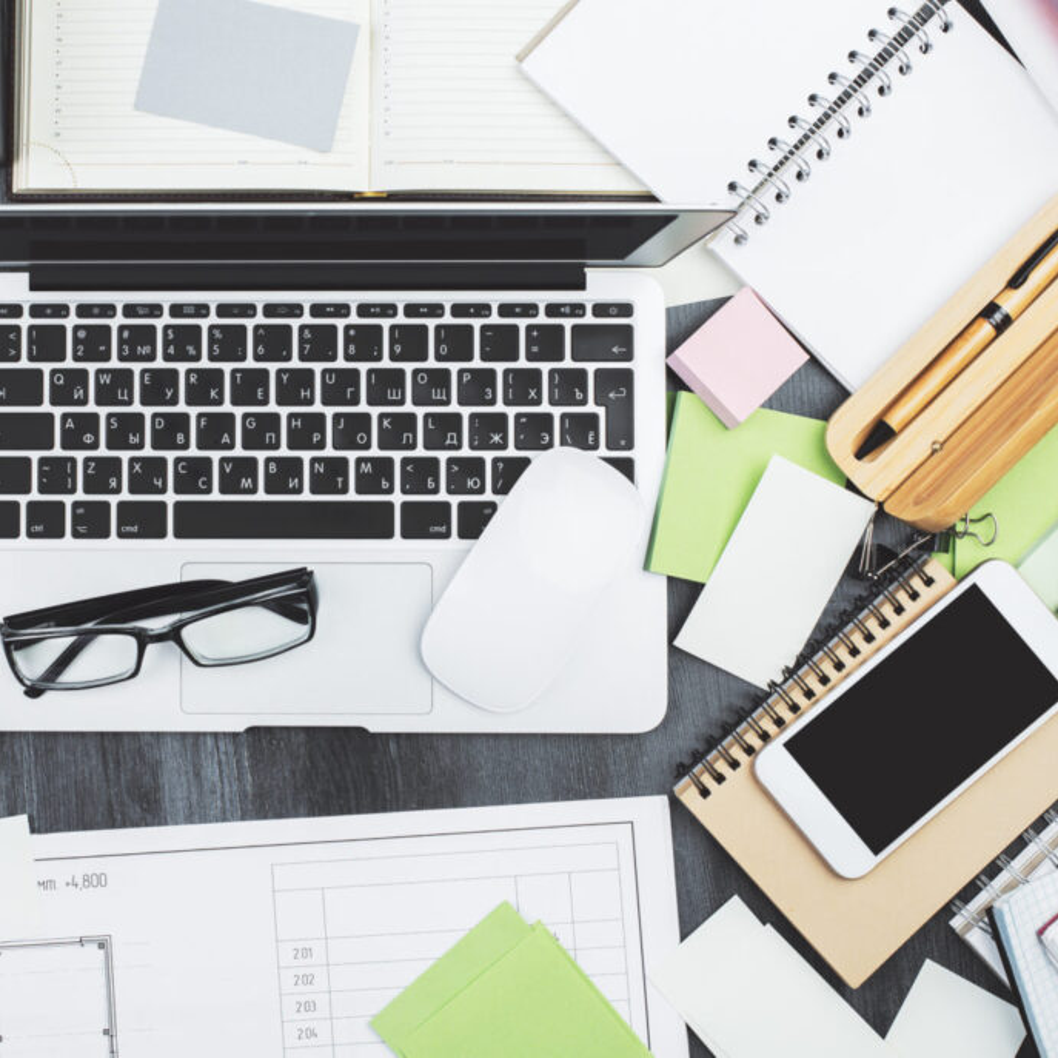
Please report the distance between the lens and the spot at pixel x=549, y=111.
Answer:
52 centimetres
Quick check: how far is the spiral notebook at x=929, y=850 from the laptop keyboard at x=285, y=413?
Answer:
34 centimetres
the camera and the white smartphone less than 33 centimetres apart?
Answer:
no
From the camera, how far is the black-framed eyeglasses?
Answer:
51 centimetres
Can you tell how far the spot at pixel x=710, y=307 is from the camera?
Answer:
53 centimetres
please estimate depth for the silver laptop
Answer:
51 centimetres
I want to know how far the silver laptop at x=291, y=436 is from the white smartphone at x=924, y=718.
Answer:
30 centimetres
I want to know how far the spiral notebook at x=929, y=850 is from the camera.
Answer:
51 centimetres
